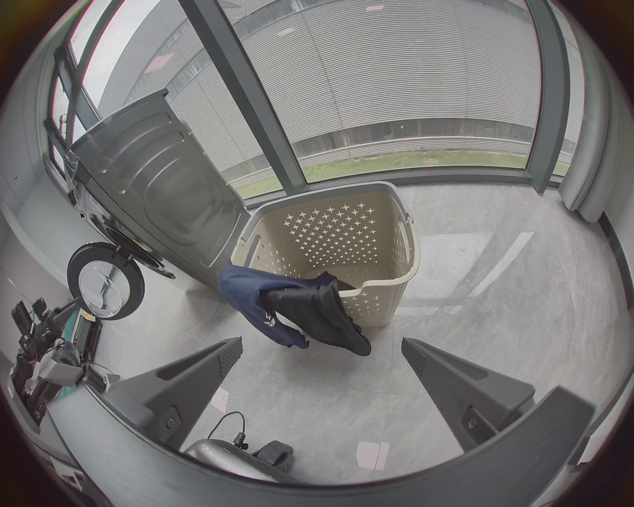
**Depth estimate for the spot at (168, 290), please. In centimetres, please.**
Its depth is about 102.7 centimetres.

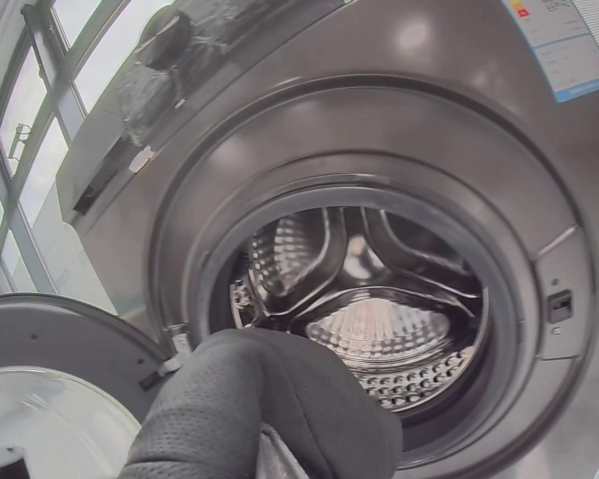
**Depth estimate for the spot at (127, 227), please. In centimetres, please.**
Its depth is about 26.8 centimetres.

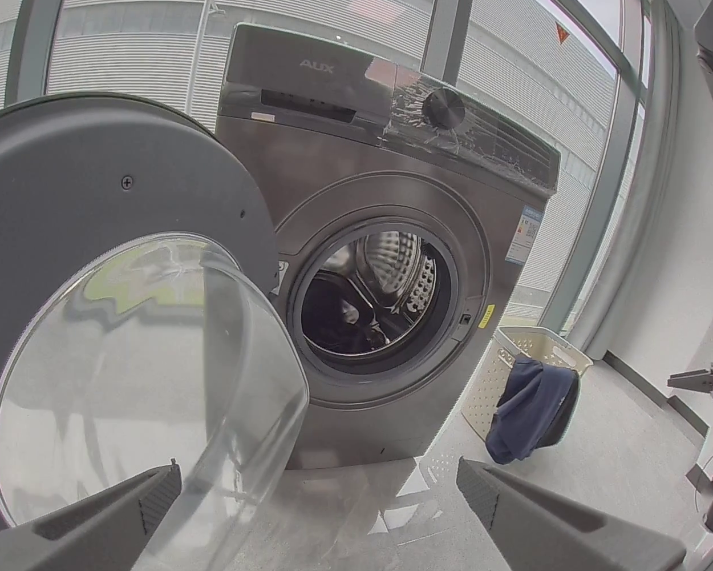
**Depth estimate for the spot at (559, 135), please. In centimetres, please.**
Its depth is about 148.1 centimetres.

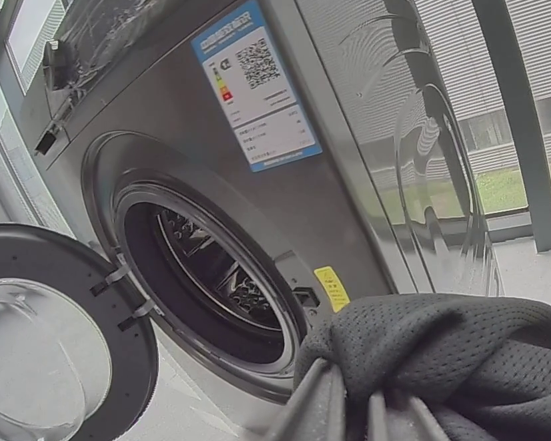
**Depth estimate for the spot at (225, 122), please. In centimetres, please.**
Its depth is about 25.9 centimetres.

